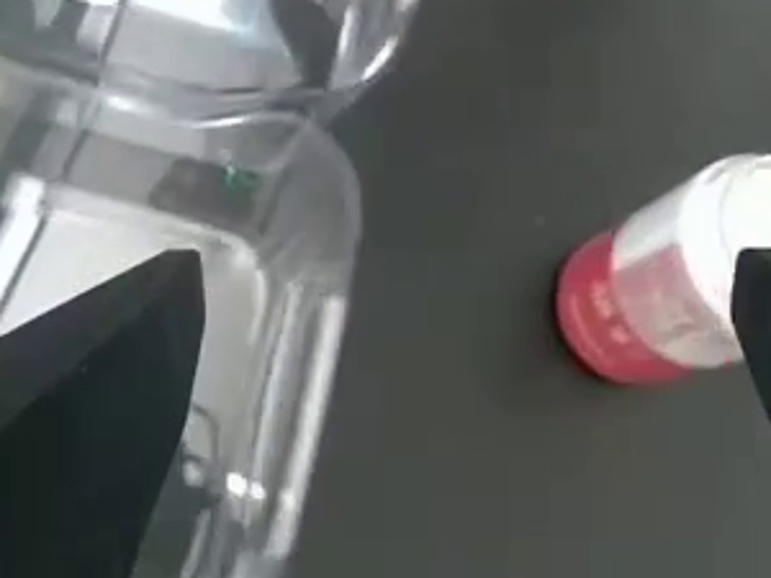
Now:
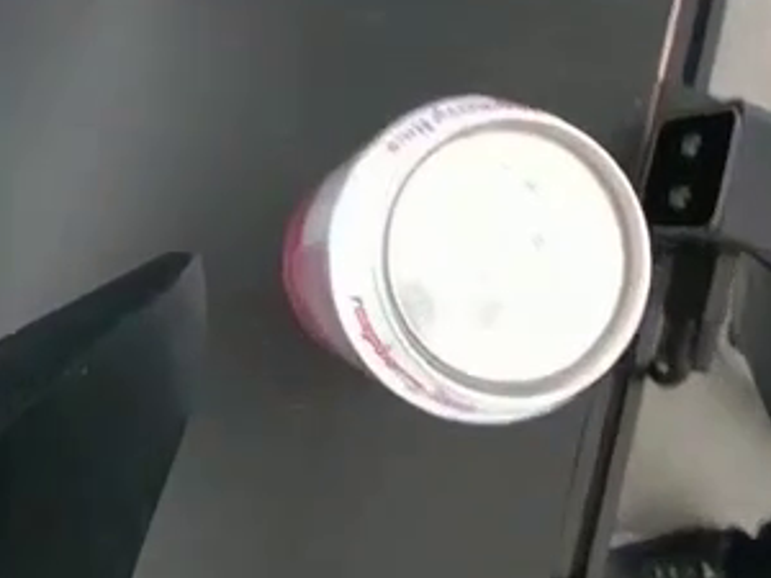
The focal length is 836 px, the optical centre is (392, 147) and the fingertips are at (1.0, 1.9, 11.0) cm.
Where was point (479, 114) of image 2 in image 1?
[751, 161]
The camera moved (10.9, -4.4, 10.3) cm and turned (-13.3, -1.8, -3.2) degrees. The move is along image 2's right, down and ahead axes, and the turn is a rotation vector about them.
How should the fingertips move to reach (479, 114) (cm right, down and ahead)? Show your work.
Match in image 1: (751, 161)
Lens distortion: small
Without the rotation = (751, 161) rotated by (13.3, 1.8, 3.2) degrees = (795, -15)
Shift in x = 795 - 479 = 316 px
Pixels from centre = 795 - 392 = 403 px
Depth = (focal length * move right - pixels from centre * move ahead) / shift = (836 * 10.9 - 403 * 10.3) / 316 = (9112.4 - 4150.9) / 316 = 4961.5 / 316 = 15.7 cm
Right of the camera = (x - centre x) * depth / focal length = (479 - 392) * 15.7 / 836 = 1.6 cm
Down from the camera = (y - centre y) * depth / focal length = (114 - 147) * 15.7 / 836 = -0.6 cm
Offset = (right, down, depth) - fingertips = (1.6, -0.6, 15.7) - (1.0, 1.9, 11.0) = (0.6, -2.5, 4.7) cm
Between the fingers? no
